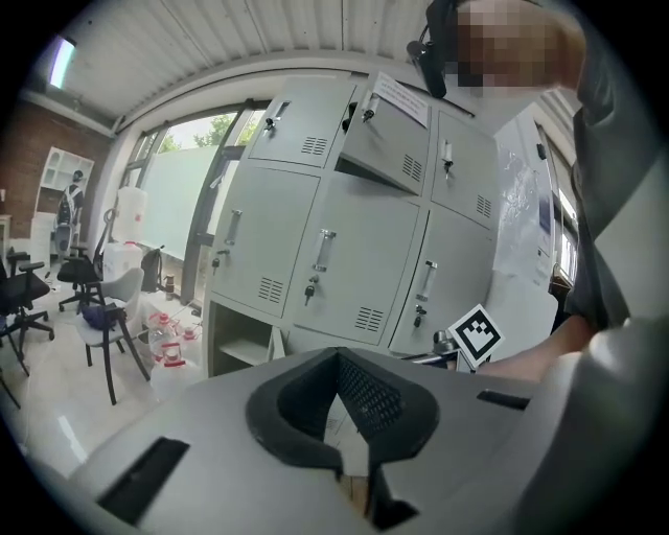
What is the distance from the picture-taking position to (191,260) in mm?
1199

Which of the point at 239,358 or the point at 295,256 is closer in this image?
the point at 295,256

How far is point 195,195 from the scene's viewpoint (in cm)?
115.7

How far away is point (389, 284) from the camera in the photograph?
1.380 ft

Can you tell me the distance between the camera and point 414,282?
1.343 ft

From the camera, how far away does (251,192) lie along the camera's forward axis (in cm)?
42.6

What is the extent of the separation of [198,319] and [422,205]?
5.558 feet

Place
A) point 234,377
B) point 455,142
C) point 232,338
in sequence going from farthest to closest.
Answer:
point 232,338 > point 455,142 > point 234,377

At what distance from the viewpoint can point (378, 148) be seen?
13.81 inches

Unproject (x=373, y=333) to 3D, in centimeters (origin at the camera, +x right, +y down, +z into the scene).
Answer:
(11.7, 18.7, 42.8)

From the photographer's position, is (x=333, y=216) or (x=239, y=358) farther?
(x=239, y=358)

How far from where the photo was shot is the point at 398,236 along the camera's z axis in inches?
16.26

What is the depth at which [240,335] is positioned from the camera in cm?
63.0

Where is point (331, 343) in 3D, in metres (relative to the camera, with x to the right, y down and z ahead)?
(-0.004, 0.217, 0.435)

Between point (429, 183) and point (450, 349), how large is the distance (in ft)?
1.494

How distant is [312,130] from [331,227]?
1.123 ft

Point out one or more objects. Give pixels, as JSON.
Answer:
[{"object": "white sheet", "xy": [404, 97]}]

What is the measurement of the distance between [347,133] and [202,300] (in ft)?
5.723
